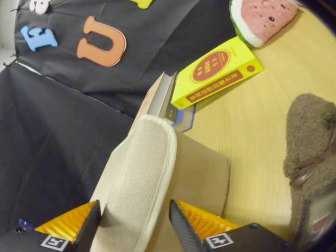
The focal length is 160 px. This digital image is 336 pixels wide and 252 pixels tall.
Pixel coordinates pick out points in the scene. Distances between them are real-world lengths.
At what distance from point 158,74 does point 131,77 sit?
173mm

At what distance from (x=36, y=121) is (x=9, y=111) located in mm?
295

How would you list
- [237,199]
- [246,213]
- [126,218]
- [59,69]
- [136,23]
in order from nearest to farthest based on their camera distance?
[126,218] < [246,213] < [237,199] < [136,23] < [59,69]

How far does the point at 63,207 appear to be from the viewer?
2.426 feet

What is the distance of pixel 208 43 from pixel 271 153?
628 mm

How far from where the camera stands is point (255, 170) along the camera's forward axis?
18.9 cm

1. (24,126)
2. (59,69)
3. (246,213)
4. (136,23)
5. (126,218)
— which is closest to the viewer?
(126,218)

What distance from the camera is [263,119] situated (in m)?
0.229

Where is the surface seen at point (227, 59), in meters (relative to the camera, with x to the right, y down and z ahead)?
(0.162, -0.196, 0.345)

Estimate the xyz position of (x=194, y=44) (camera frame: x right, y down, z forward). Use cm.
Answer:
(14.1, -43.1, 61.9)

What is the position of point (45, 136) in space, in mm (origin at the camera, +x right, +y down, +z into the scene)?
(-825, 76, 819)

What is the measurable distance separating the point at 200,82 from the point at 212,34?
39.5 cm

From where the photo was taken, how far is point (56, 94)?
3.014 ft

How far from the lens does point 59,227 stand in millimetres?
59

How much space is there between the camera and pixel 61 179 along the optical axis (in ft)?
2.613

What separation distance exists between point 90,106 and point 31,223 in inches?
44.92

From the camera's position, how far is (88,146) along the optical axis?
940mm

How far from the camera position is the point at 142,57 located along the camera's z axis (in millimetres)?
738

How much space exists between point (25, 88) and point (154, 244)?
1.392 m

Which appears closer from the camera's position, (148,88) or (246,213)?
(246,213)

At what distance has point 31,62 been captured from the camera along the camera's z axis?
80.2 centimetres

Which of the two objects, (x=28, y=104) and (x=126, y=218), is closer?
(x=126, y=218)

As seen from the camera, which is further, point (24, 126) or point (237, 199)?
point (24, 126)
